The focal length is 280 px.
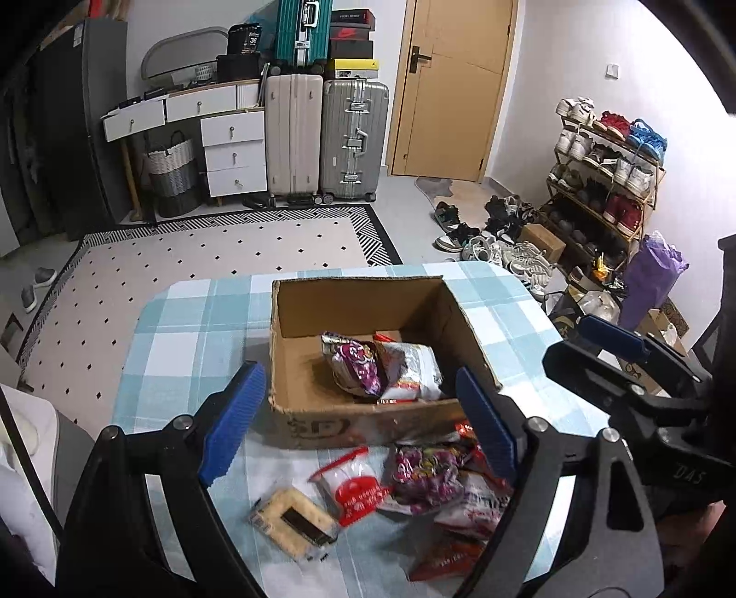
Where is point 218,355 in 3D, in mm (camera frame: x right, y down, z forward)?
(-213, 90, 384)

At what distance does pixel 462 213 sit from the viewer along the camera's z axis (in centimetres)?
201.9

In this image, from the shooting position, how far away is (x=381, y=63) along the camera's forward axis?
158.7 cm

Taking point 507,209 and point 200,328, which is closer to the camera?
point 200,328

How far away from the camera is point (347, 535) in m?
0.225

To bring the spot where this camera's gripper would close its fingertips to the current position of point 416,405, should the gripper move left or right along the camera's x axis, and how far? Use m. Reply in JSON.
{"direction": "right", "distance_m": 0.051}

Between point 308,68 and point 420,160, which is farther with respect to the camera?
point 420,160

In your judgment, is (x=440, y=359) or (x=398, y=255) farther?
(x=398, y=255)

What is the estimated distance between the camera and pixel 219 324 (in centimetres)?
42.6

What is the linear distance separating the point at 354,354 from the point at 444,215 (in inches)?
68.66

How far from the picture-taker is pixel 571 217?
1.590 meters

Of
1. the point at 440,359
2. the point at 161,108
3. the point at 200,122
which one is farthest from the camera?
the point at 200,122

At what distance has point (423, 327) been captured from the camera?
432 mm

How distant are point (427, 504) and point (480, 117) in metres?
2.784

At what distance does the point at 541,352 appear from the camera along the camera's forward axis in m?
0.428

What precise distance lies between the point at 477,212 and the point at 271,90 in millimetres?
1734

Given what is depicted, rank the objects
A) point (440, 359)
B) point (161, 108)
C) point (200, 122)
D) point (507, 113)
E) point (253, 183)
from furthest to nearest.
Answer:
point (507, 113) → point (253, 183) → point (200, 122) → point (161, 108) → point (440, 359)

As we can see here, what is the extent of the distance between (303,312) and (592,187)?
203.4cm

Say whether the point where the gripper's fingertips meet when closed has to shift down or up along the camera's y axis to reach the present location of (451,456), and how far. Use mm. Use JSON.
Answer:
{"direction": "down", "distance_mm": 145}

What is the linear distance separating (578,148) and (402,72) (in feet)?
4.582

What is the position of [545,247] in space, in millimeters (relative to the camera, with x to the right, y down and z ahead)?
(1217, -315, 1566)

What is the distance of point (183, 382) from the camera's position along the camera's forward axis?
340 mm

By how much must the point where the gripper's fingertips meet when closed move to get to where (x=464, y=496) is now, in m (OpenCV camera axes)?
(0.109, 0.174, 0.097)

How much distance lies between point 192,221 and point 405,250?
141.9cm

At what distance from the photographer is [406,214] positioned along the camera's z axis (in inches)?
77.21

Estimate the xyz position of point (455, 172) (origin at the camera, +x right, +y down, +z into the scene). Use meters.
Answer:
(0.919, -1.187, 2.463)

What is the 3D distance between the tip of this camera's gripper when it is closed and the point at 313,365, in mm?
278
